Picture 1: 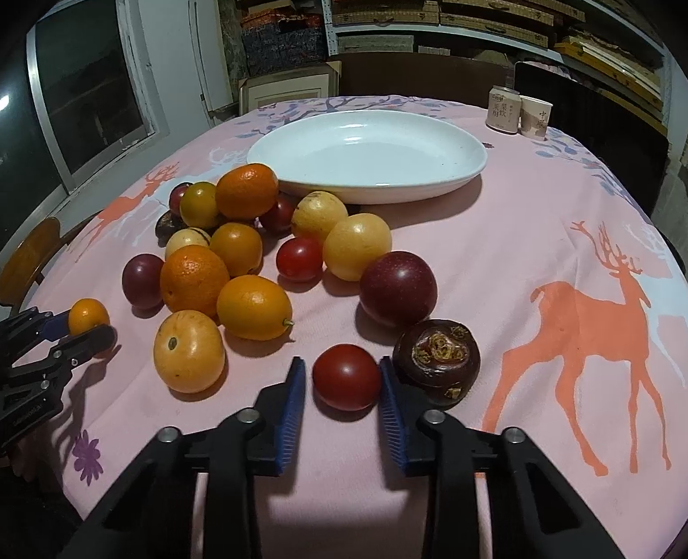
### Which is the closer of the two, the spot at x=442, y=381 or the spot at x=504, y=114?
The spot at x=442, y=381

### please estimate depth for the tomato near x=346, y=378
4 inches

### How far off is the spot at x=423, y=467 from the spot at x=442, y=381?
2 inches

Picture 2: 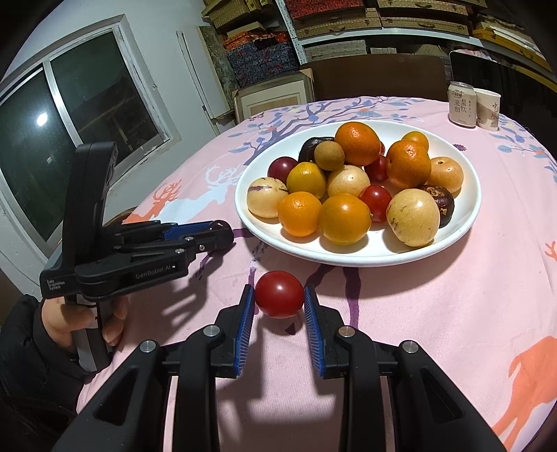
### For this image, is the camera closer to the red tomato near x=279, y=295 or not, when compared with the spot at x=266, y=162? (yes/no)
Yes

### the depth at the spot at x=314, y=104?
21 inches

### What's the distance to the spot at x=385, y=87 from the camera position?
35 inches

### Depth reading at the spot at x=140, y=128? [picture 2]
42 inches

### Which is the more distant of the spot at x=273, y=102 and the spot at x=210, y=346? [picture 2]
The spot at x=273, y=102

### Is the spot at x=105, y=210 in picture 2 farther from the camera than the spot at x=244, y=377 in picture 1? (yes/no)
Yes

